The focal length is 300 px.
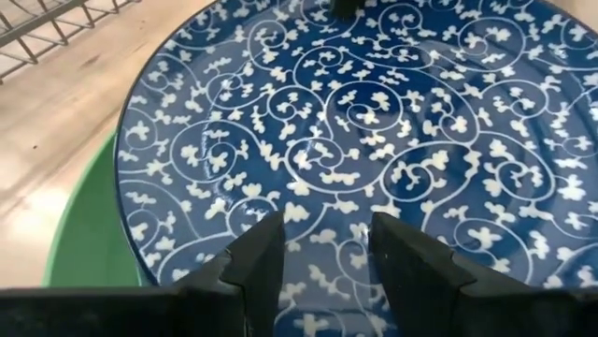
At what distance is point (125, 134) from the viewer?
121 mm

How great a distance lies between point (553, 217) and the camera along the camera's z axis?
0.109 metres

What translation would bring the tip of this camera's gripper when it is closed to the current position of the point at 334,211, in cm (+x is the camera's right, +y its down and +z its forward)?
(0.3, -0.4, 0.6)

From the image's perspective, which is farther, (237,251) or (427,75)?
(427,75)

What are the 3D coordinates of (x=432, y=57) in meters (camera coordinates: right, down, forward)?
(0.064, -0.056, 0.147)

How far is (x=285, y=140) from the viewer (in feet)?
0.428

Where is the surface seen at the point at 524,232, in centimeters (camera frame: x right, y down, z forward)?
(8.0, 2.2, 10.8)

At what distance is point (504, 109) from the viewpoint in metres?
0.131

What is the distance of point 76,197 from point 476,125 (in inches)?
6.36

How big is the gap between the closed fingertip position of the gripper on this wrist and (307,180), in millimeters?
21

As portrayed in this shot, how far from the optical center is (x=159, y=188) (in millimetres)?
116

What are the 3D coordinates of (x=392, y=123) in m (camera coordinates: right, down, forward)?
(0.040, -0.021, 0.133)

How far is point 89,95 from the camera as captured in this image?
0.213 meters

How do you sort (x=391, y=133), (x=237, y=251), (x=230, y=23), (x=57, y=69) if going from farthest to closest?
(x=57, y=69), (x=230, y=23), (x=391, y=133), (x=237, y=251)

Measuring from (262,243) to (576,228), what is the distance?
11.2 centimetres

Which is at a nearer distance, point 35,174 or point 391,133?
point 391,133

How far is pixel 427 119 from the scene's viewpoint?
0.132m

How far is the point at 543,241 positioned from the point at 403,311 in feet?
0.212

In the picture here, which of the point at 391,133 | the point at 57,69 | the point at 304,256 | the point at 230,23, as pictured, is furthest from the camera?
the point at 57,69

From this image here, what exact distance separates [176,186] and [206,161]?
0.054 ft

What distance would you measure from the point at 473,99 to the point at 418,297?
0.329 ft

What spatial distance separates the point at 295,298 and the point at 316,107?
0.081 m

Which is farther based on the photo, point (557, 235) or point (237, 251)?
point (557, 235)

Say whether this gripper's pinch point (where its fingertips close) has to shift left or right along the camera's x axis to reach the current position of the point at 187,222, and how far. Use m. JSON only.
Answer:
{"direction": "left", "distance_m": 0.052}

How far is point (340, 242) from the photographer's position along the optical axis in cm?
10.9

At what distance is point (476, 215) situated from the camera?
0.112 m

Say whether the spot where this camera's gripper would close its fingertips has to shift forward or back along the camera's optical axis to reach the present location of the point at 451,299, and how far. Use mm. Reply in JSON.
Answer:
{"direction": "back", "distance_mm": 50}
